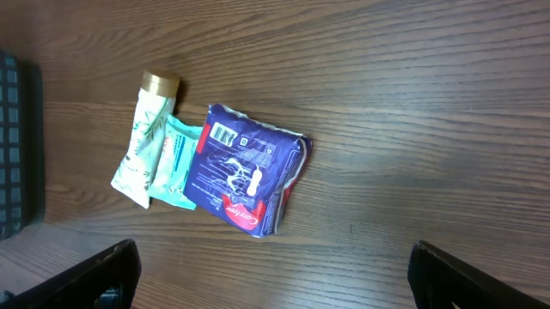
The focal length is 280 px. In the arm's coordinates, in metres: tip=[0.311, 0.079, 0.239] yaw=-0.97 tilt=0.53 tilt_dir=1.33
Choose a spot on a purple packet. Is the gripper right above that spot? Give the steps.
Purple packet: at (245, 172)
Going straight down, the gripper lands at: (351, 176)
Gap right in the picture: about -0.110 m
Gap up in the picture: about 0.005 m
Picture right, in the arm's axes = (cos(yaw), sin(yaw)) = (cos(-0.97), sin(-0.97)) = (0.565, -0.825)
Picture up, in the arm's axes = (-sin(yaw), cos(yaw)) = (0.825, 0.565)
Move = gap right * picture right + gap up * picture up = -0.110 * (0.565, -0.825) + 0.005 * (0.825, 0.565) = (-0.058, 0.094) m
Target = tip + move = (0.311, 0.079) + (-0.058, 0.094) = (0.253, 0.173) m
Length of the move = sqrt((-0.058)^2 + 0.094^2) = 0.110 m
Lined up (within 0.02 m)? 0.110 >= 0.02, so no
